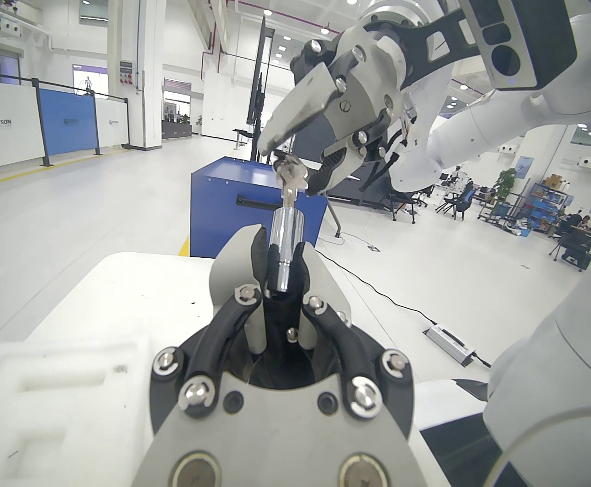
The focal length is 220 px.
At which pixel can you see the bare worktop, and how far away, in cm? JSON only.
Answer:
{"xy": [138, 285], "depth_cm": 48.4}

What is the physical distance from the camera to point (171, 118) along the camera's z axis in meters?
6.253

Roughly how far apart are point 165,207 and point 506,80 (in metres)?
2.783

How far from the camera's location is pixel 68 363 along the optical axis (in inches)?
10.61

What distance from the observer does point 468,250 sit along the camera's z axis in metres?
3.358

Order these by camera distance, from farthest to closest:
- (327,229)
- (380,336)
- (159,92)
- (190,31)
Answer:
1. (190,31)
2. (159,92)
3. (327,229)
4. (380,336)

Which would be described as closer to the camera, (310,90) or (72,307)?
(310,90)

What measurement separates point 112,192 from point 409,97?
10.665 feet

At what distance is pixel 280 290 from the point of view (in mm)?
107

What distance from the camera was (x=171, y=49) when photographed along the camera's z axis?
5.459m

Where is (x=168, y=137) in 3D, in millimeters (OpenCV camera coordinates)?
(-3360, -3258, 6375)

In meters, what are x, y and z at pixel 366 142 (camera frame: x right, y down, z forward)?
(0.061, -0.076, 0.159)

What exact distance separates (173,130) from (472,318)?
7778mm

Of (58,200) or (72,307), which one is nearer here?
(72,307)

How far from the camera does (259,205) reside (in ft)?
2.123

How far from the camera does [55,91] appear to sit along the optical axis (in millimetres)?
2902

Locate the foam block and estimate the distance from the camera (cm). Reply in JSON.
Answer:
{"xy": [68, 383], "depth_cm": 24.9}

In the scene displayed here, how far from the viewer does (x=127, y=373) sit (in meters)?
0.276

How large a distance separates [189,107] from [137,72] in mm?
2162
